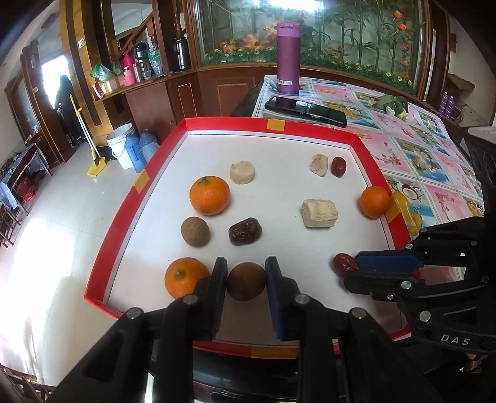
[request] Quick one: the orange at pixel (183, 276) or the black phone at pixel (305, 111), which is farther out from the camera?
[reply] The black phone
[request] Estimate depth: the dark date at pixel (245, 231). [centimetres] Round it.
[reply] 15 cm
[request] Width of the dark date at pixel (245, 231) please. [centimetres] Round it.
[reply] 3 cm
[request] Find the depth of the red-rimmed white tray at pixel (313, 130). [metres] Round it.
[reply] 0.24 m
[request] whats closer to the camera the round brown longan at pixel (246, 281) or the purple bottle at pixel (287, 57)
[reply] The round brown longan
